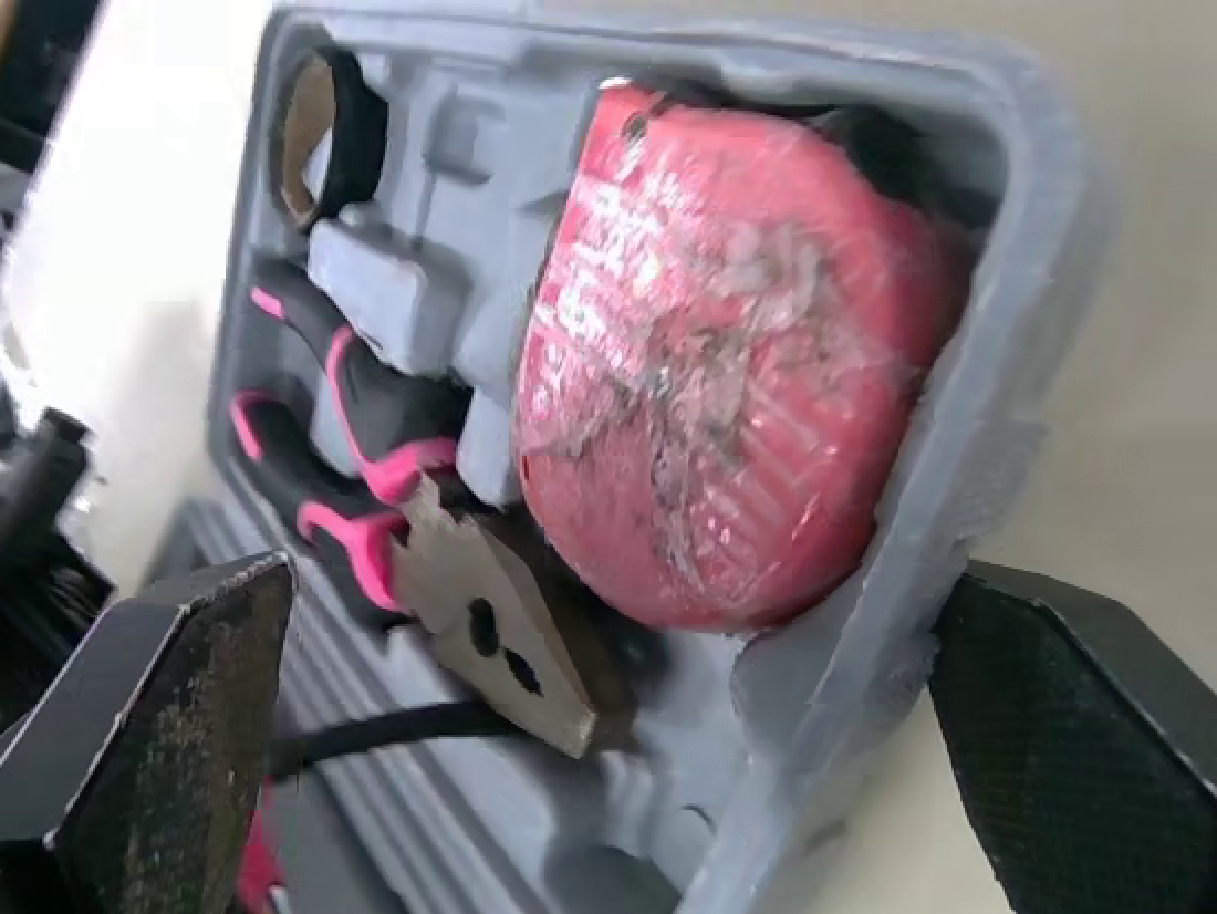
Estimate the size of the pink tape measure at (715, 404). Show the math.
True size ≈ 5.5 cm
Edge pixels: (647, 622), (804, 126)
Size in pixels = √((804 − 647)² + (622 − 126)²) = 520 px
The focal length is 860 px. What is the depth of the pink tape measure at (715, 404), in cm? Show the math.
Distance = focal length × true size / size in pixels = 860 × 5.5 / 520 = 9.1 cm
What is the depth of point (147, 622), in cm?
7.1
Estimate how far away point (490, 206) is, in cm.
14.5
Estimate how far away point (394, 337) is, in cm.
15.2
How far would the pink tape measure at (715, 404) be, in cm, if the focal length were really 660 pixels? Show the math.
Distance = focal length × true size / size in pixels = 660 × 5.5 / 520 = 7.0 cm
